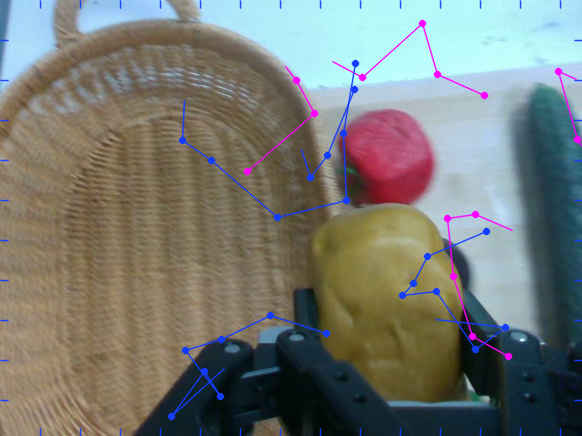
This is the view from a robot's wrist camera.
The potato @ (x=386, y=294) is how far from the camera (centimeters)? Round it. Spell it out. Sixteen centimetres
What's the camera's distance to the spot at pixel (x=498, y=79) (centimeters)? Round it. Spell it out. Forty-eight centimetres
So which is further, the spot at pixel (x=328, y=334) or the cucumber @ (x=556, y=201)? The cucumber @ (x=556, y=201)
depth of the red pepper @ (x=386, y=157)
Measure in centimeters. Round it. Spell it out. Forty centimetres
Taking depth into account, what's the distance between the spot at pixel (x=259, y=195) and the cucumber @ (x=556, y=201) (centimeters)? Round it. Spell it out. Twenty-three centimetres
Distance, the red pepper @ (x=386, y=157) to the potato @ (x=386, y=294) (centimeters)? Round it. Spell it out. Twenty-five centimetres
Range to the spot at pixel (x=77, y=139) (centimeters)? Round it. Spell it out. Forty-six centimetres
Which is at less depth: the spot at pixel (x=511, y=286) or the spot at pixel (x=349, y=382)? The spot at pixel (x=349, y=382)
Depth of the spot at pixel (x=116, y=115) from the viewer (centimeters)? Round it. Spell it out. Forty-seven centimetres
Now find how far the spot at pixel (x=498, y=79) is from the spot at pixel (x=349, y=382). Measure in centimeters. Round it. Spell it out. Forty-four centimetres
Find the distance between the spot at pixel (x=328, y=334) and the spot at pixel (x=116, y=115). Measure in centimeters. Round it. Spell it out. Thirty-seven centimetres
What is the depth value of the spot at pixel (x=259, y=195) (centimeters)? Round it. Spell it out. Forty-five centimetres
